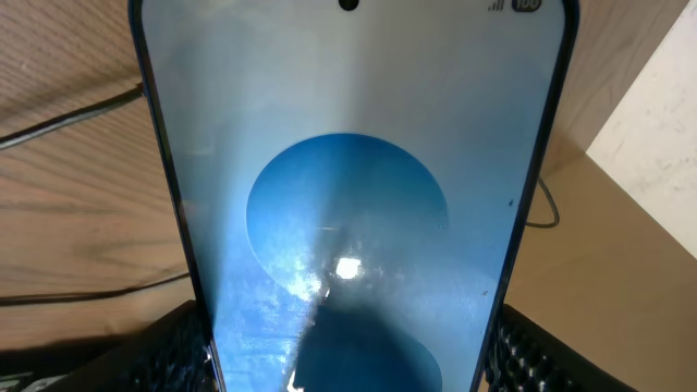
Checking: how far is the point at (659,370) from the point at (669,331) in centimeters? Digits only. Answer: 7.3
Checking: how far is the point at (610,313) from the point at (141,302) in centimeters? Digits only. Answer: 80.0
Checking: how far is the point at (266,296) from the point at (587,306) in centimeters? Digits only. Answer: 81.1
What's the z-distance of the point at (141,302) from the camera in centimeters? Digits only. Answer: 34.9
